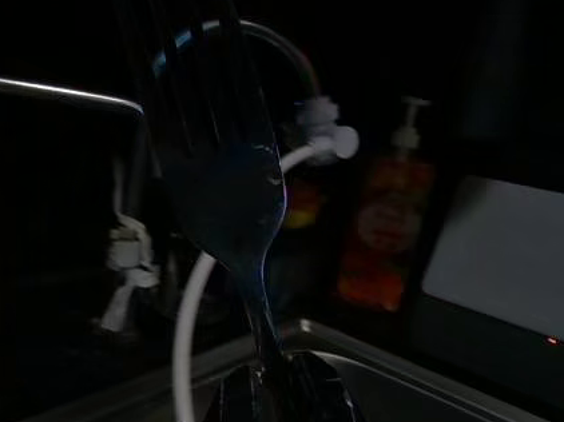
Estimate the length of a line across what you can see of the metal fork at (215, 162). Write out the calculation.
Real size ≈ 2.5 cm
Endpoints: (164, 178), (275, 144)
Size in pixels = √((275 − 164)² + (178 − 144)²) = 116 px
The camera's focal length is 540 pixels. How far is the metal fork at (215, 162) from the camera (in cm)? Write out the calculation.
Depth = focal length × real size / size in pixels = 540 × 2.5 / 116 = 11.6 cm
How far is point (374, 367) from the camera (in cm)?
63.6
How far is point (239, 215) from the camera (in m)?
0.111
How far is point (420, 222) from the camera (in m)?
0.699
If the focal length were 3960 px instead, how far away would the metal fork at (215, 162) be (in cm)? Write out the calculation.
Depth = focal length × real size / size in pixels = 3960 × 2.5 / 116 = 85.3 cm
